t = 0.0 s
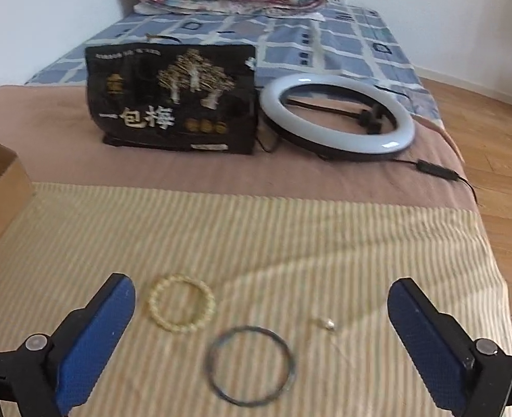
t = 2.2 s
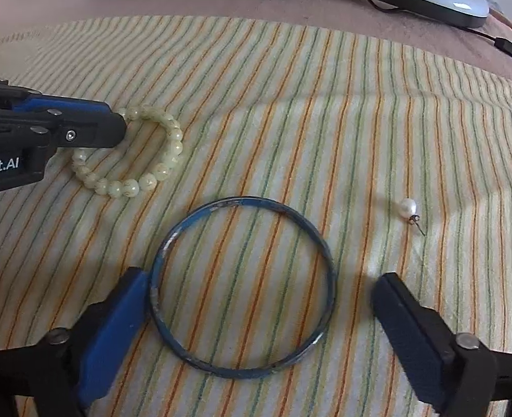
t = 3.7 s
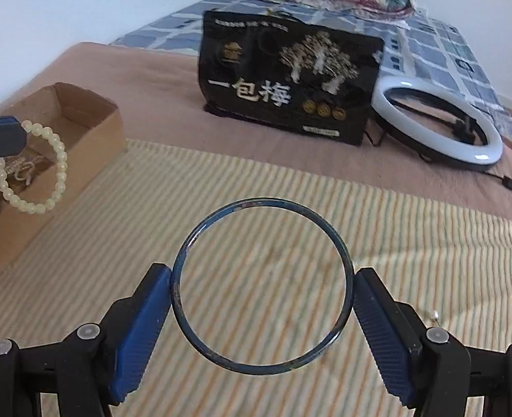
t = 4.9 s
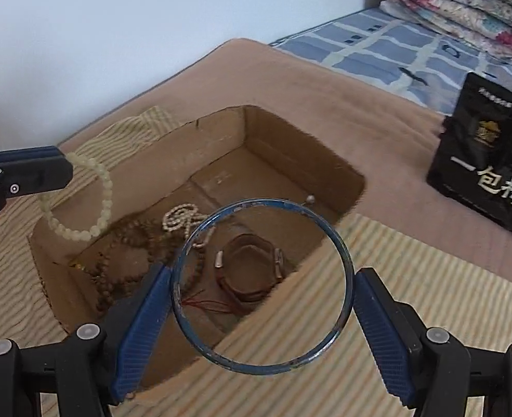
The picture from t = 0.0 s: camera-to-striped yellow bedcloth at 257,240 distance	32.7 centimetres.
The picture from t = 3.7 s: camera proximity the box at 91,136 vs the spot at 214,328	The spot at 214,328.
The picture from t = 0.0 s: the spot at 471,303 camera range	27.0 centimetres.
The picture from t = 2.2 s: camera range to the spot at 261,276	11.7 centimetres.
